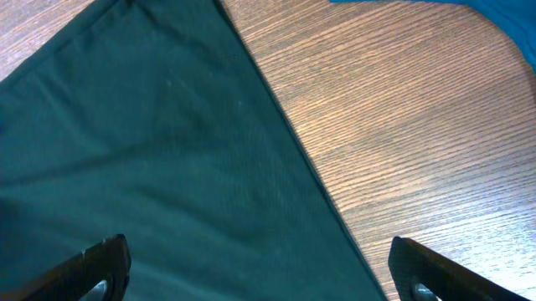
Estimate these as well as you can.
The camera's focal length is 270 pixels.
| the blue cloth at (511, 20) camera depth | 18cm. |
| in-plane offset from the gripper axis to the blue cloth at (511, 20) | 16cm to the right, 7cm up. |
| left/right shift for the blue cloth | 16cm to the right. |
